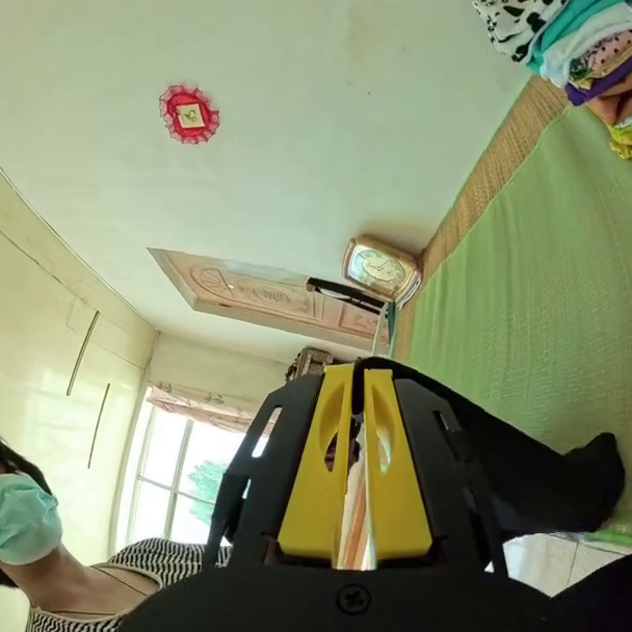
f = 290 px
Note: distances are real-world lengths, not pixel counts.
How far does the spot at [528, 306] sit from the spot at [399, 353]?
approx. 0.97 meters
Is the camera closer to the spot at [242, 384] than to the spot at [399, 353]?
no
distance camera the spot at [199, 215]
approx. 1.62 meters
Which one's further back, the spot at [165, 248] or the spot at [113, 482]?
the spot at [113, 482]
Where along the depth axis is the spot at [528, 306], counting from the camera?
approx. 0.51 meters
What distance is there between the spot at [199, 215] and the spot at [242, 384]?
approx. 2.61 meters
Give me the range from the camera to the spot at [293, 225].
approx. 1.55 meters
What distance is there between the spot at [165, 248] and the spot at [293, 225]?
approx. 1.09 meters
